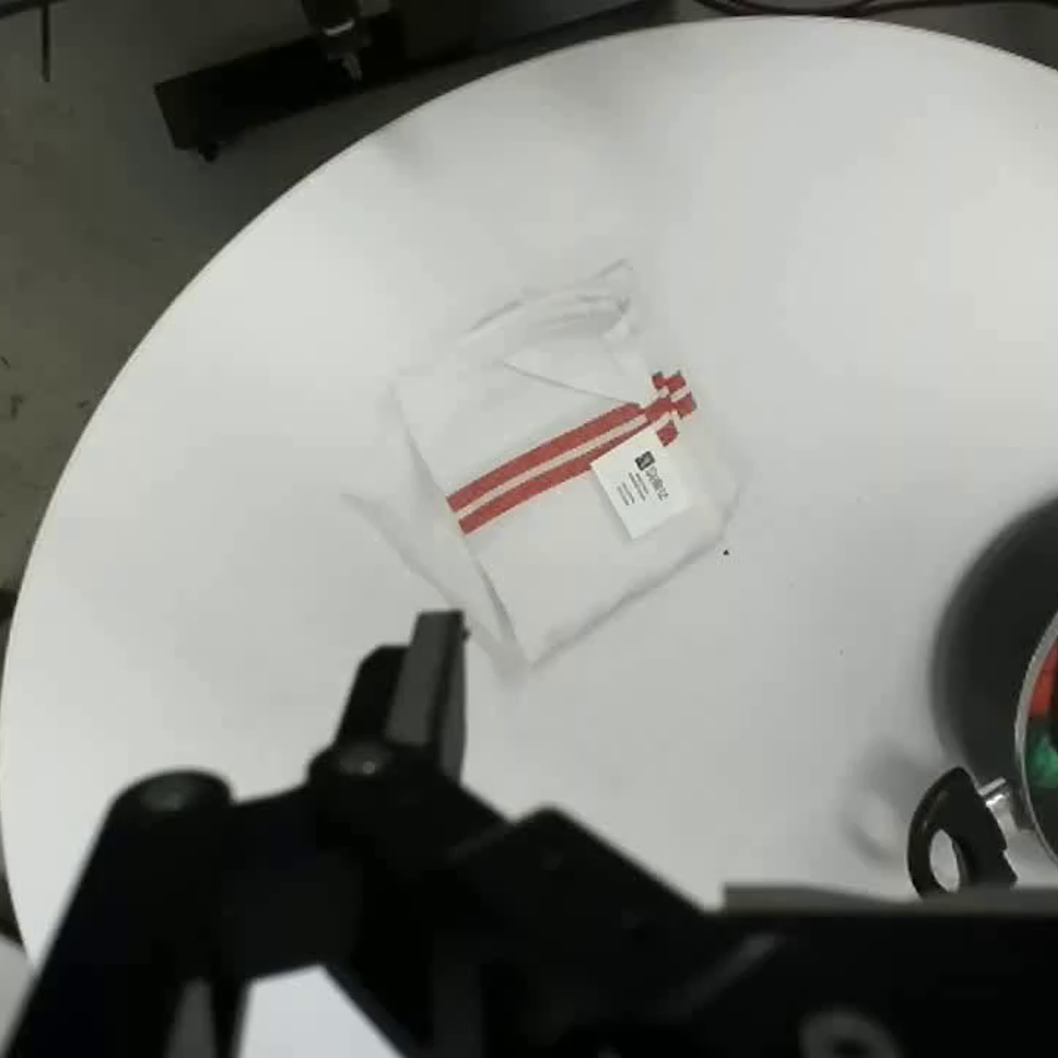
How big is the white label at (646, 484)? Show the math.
Real size ≈ 5.1 cm
Opposite edges: (622, 443), (667, 519)
Size in pixels = √((667 - 622)² + (519 - 443)²) = 88 px
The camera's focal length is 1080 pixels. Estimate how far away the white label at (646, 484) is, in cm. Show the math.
Depth = focal length × real size / size in pixels = 1080 × 5.1 / 88 = 62.6 cm
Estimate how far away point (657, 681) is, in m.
0.65
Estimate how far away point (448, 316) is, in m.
0.59
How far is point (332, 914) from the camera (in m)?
0.11
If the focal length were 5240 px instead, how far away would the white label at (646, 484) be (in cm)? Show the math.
Depth = focal length × real size / size in pixels = 5240 × 5.1 / 88 = 303.7 cm
